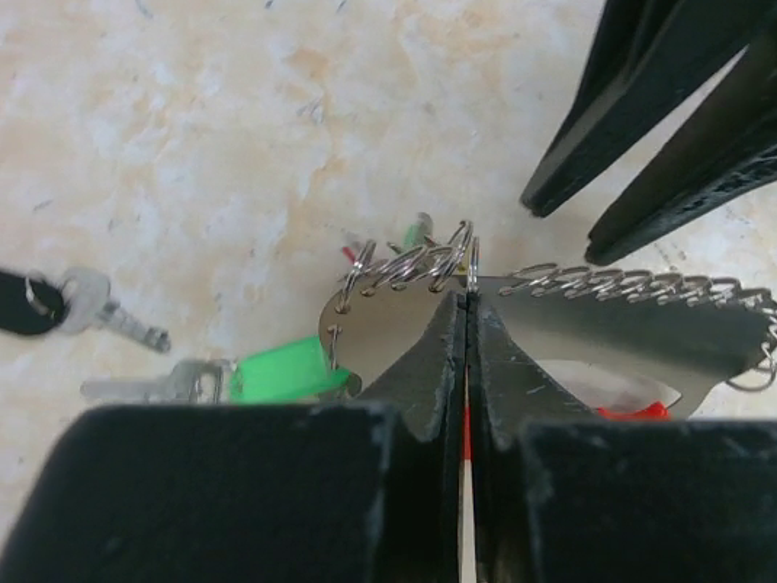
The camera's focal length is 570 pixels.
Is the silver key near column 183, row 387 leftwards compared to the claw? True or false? true
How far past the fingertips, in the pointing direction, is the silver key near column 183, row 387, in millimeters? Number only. 13
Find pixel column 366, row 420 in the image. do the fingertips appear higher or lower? higher
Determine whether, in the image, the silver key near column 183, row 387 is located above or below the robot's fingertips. below
